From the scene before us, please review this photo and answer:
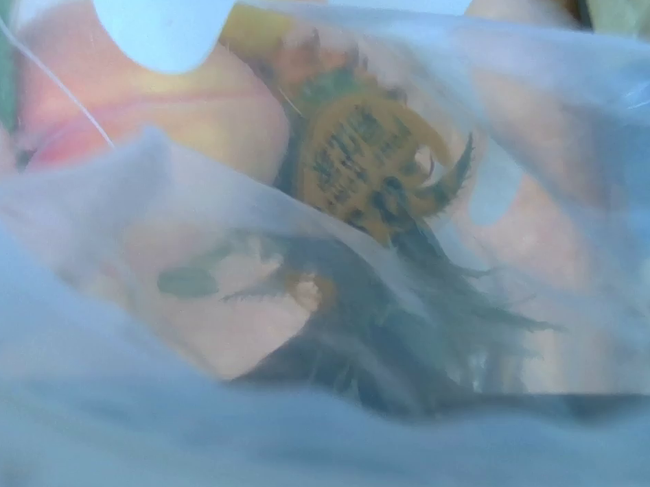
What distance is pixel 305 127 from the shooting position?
0.253 meters

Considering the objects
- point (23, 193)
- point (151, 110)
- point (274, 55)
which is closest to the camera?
point (23, 193)

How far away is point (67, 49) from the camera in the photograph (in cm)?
22.2

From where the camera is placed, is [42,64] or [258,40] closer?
[42,64]

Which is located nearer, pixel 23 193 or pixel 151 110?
pixel 23 193

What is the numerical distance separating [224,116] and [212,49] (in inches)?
1.48

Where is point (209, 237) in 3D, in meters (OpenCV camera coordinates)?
(-0.058, -0.003, 0.231)

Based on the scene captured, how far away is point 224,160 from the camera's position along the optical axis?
24.5cm

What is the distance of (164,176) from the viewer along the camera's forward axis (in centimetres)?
23.4

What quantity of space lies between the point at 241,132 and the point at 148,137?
0.047m

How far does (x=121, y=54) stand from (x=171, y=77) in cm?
2.5

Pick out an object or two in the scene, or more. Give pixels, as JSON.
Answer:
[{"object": "fake food", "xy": [368, 161]}]

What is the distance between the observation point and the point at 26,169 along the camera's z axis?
0.705ft

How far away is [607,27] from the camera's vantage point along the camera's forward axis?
0.307 meters

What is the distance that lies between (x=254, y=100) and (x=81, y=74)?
85 millimetres

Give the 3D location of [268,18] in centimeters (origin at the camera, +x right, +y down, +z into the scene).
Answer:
(-3.2, -12.9, 25.7)

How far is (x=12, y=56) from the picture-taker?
21.5 centimetres

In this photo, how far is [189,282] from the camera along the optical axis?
22.6cm
